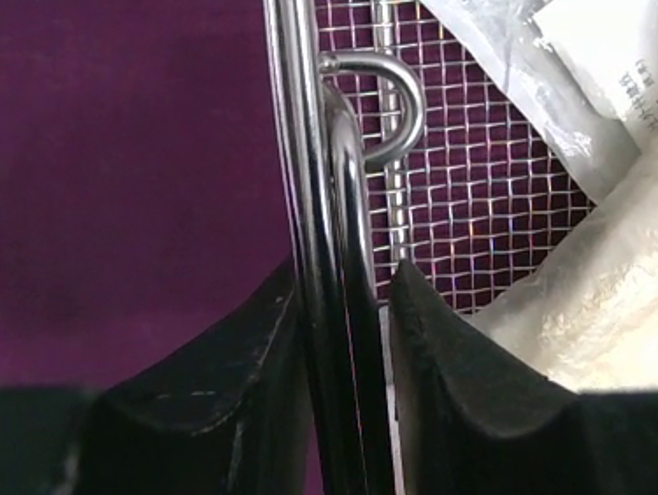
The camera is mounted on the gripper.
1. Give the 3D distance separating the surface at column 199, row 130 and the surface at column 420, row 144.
As the crow flies, the surface at column 199, row 130 to the surface at column 420, row 144 is 0.052 metres.
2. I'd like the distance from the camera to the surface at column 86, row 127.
The range from the camera to the surface at column 86, row 127 is 0.159 metres.
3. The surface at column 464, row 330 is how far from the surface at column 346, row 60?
The distance from the surface at column 346, row 60 to the surface at column 464, row 330 is 0.063 metres.
